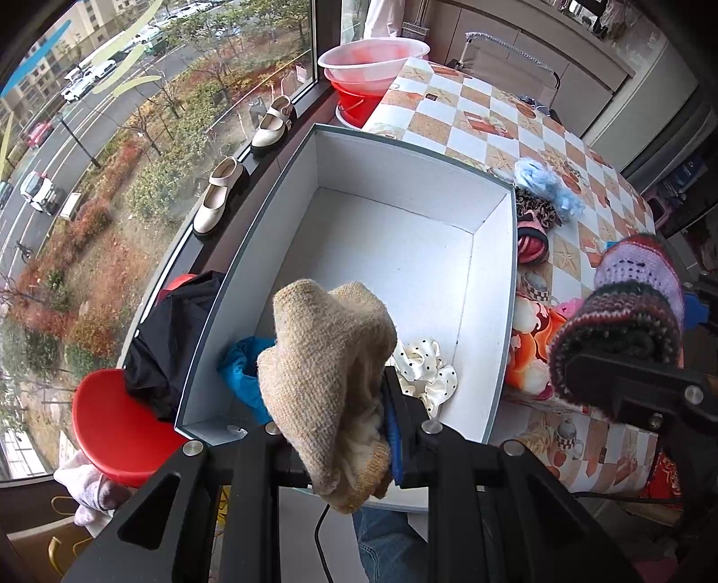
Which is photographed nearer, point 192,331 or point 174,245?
point 192,331

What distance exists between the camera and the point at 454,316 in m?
0.278

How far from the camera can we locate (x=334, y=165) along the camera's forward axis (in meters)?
0.271

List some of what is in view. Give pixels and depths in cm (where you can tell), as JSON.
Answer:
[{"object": "white box", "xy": [503, 287], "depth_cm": 20.1}, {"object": "beige knit sock", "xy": [328, 377], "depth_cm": 6.8}, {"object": "red stool", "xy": [103, 426]}, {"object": "blue cloth", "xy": [242, 372], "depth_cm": 18.1}, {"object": "white dotted scrunchie", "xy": [426, 368], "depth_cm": 20.5}]

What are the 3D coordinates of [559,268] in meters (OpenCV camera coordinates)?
(0.297, -0.054, 0.311)

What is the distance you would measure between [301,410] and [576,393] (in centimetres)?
9.0

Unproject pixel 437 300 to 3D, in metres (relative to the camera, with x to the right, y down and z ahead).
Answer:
(0.090, -0.006, 0.281)

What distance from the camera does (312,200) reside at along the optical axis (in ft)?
1.003

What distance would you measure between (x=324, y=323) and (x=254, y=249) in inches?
6.08

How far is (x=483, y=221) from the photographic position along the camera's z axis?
0.913 ft

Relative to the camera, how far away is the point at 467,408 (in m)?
0.198

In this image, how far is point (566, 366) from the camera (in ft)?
0.236

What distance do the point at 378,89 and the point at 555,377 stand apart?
3.201ft

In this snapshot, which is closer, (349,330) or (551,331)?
(349,330)

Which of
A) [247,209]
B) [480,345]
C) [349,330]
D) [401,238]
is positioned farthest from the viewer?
[247,209]

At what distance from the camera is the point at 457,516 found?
45 millimetres

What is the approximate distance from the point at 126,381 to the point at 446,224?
0.588 meters

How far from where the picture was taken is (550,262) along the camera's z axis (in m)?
0.313
